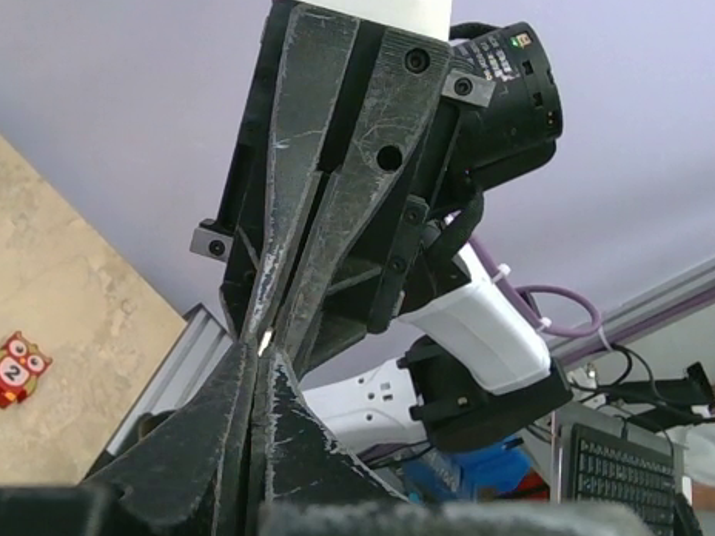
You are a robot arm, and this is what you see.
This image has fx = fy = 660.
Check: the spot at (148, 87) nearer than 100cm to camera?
Yes
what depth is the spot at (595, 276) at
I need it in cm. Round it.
That's 77cm.
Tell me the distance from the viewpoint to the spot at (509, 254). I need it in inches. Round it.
It's roughly 31in from the lens.
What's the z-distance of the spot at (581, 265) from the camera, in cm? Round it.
Its depth is about 77cm.
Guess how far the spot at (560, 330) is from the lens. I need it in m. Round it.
Depth: 0.75m.
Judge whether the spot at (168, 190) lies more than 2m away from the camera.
No
